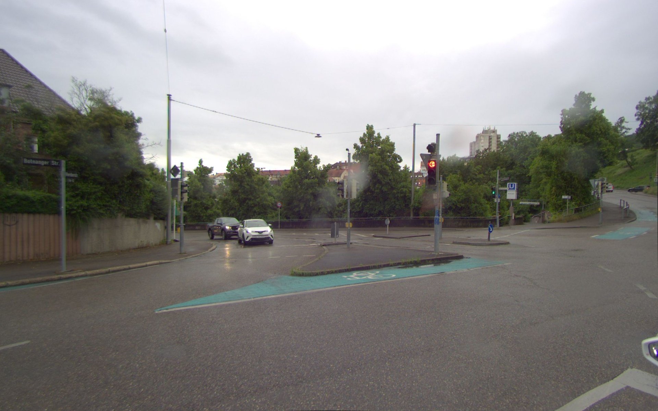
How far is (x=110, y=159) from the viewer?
13.5 meters

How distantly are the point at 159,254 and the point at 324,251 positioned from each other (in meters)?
6.65

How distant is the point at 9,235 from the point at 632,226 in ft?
101

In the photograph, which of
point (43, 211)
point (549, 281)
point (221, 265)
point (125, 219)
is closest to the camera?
point (549, 281)

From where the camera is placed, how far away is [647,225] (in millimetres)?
20927

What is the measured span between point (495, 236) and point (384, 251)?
8.05 metres

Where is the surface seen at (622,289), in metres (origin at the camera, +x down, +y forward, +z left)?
(1.46, 6.30, -5.42)

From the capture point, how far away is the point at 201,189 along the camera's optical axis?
48807 mm

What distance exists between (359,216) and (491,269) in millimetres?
28705

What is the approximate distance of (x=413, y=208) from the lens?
31798 millimetres

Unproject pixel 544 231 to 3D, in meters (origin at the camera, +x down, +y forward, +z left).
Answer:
(1.36, 20.11, -12.69)

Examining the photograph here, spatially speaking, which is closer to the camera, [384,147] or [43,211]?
[43,211]

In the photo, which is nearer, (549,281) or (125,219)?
(549,281)

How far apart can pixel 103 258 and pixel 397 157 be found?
27939 mm

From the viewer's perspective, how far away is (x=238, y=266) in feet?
33.2

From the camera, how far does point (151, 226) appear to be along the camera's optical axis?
18.9 metres

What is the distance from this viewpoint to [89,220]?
13803 mm

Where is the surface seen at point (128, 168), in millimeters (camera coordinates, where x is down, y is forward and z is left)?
(-1639, 14662, 8851)

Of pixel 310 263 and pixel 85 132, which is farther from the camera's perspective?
pixel 85 132

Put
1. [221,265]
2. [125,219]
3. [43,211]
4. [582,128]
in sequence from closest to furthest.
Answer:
[221,265], [43,211], [125,219], [582,128]

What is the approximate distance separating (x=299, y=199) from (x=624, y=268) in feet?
111

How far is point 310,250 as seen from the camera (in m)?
14.0

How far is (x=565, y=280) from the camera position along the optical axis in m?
7.20
